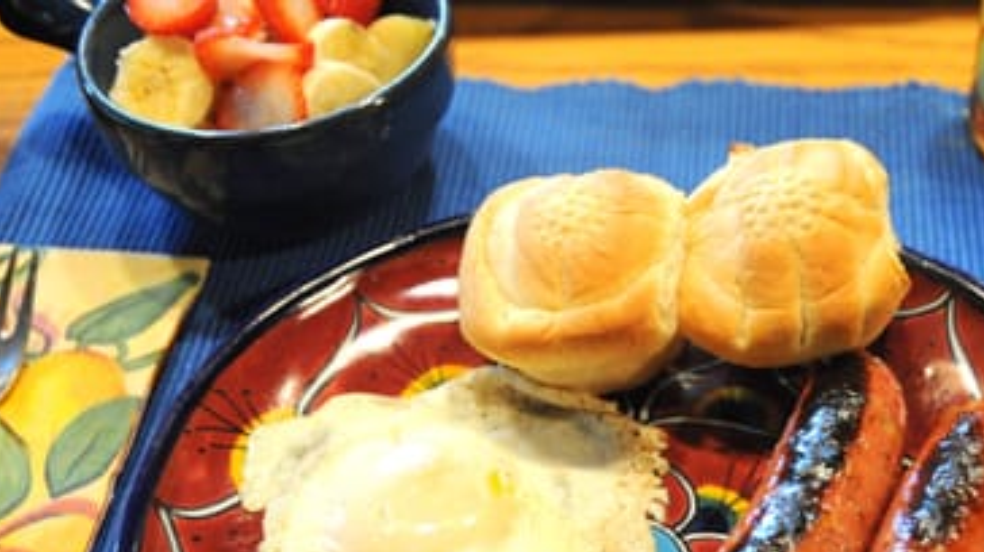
Let's figure out how wide the sliced banana at pixel <163, 82> is.
[A] 1.7 centimeters [B] 0.9 centimeters [C] 3.2 centimeters [D] 0.4 centimeters
C
Quick check: the dinner roll at pixel <790, 255> wider than 3.8 centimeters?
[A] Yes [B] No
A
Which is nearest the camera out of the dinner roll at pixel <790, 255> and the sliced banana at pixel <163, 82>?
[A] the dinner roll [B] the sliced banana
A
